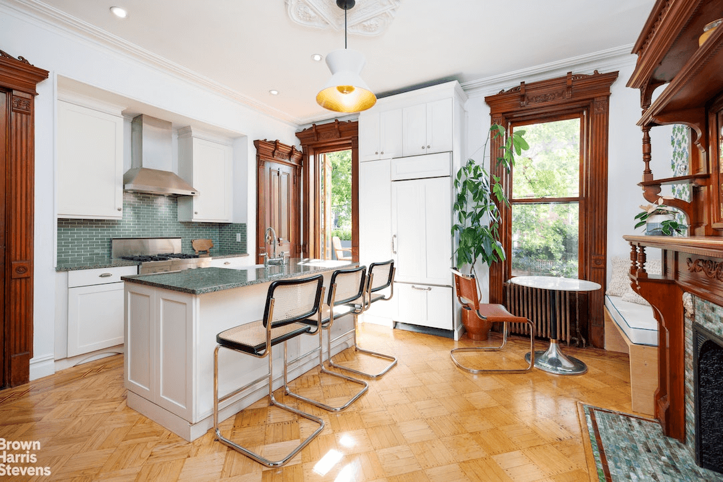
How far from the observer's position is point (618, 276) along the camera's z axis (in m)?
3.26

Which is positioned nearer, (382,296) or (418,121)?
(382,296)

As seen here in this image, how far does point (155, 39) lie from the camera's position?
3047mm

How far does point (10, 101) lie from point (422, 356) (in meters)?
4.04

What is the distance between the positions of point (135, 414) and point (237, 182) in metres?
3.24

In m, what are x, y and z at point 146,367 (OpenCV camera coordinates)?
(-1.37, 0.81, 2.06)

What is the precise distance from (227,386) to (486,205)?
3056 millimetres

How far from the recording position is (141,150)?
374cm

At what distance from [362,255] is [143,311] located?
8.74ft

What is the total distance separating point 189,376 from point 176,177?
2936 mm

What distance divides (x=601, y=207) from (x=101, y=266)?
197 inches

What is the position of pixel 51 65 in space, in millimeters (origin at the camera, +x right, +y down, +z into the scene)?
(-2612, -1480, 2717)

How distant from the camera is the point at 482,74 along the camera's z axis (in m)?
3.78

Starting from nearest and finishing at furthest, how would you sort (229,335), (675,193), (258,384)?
(229,335), (258,384), (675,193)

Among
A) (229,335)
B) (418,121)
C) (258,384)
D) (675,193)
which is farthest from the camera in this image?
(418,121)

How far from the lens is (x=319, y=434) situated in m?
1.94

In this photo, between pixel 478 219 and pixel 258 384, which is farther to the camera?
pixel 478 219

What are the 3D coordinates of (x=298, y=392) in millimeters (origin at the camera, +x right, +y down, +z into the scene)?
(-478, 1152, 2459)

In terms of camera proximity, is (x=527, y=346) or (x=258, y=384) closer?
(x=258, y=384)

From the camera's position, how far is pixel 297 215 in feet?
17.6

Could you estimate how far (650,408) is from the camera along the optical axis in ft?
7.04

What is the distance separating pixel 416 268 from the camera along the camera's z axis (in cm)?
392

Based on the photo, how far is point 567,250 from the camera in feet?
12.1
